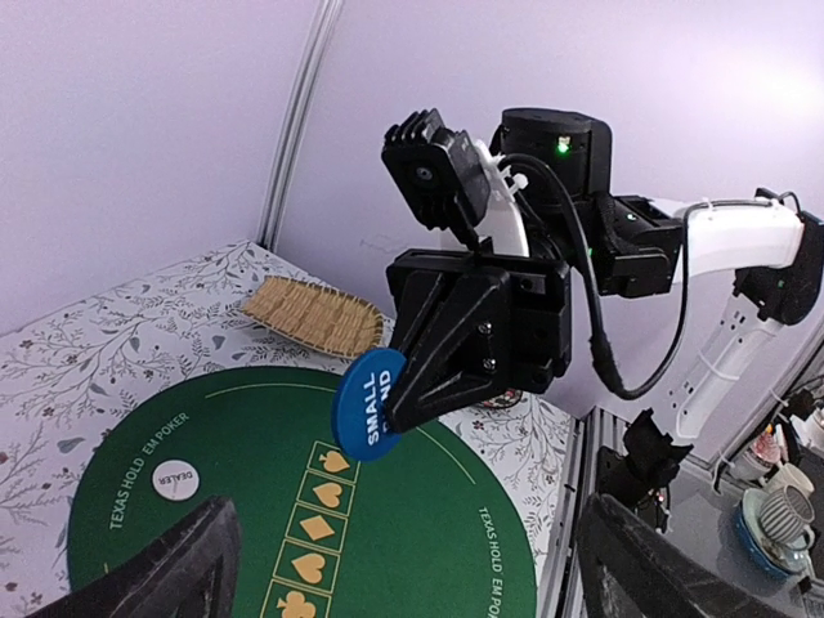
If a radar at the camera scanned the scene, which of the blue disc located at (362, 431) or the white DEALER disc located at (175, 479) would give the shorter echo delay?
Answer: the blue disc
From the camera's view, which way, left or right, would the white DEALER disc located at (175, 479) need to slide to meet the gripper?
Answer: right
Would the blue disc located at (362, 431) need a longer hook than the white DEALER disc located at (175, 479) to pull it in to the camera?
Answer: no
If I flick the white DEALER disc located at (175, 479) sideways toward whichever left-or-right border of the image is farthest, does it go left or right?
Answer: right
